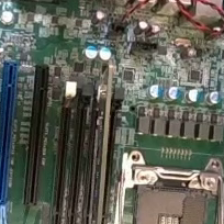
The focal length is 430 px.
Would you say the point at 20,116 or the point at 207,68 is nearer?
the point at 20,116

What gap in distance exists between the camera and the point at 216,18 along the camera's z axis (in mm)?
283

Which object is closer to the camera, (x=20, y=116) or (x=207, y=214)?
(x=20, y=116)

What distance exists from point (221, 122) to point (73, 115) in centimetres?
10.2

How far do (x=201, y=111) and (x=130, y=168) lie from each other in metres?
0.06

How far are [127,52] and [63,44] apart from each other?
44 millimetres

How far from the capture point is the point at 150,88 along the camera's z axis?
0.29m

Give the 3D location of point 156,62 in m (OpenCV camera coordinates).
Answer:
(0.029, -0.033, 0.301)

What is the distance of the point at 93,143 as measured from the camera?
0.938 feet

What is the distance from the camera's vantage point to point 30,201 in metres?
0.27

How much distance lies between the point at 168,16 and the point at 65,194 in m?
0.14

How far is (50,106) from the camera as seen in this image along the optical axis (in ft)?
0.93

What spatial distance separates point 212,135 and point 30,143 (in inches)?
4.80

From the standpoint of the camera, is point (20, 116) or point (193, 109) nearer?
point (20, 116)

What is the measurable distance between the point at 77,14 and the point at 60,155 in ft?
0.31

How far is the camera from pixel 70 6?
291mm

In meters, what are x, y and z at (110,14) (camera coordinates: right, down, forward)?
(-0.002, -0.064, 0.295)

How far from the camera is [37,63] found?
284mm

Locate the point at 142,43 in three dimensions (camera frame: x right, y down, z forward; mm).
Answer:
(19, -44, 291)

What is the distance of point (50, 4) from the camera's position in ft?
0.95

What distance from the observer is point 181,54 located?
0.995ft
